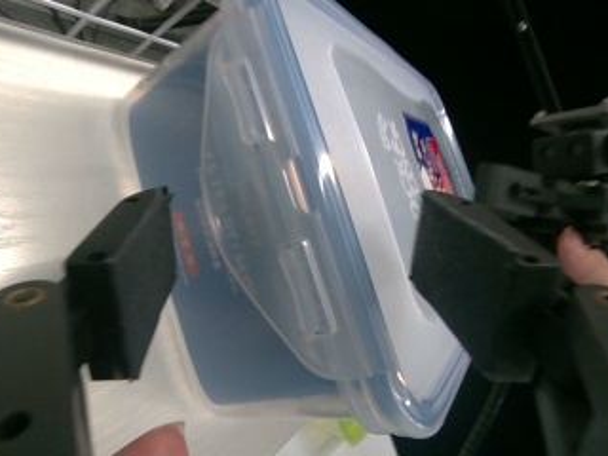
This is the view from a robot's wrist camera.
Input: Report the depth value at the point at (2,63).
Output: I'd say 4.3 inches.
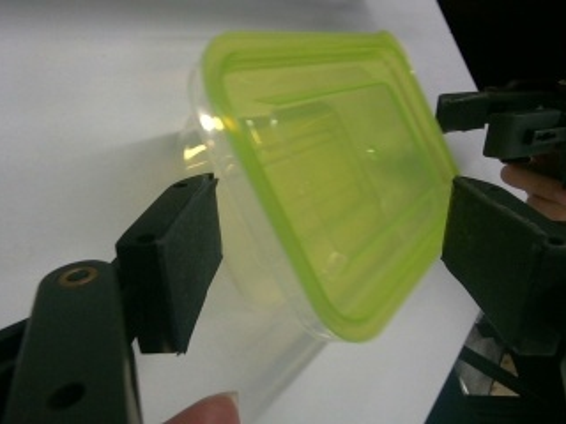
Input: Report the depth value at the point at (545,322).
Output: I'd say 2.9 inches.
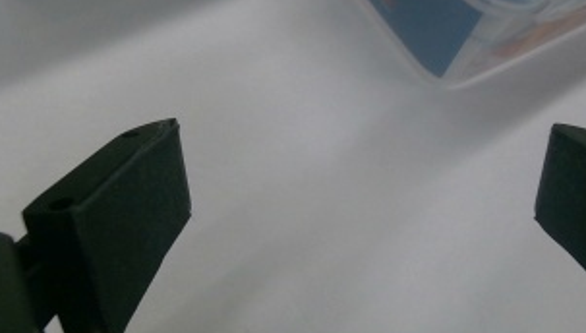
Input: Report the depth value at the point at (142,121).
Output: I'd say 6.9 inches.
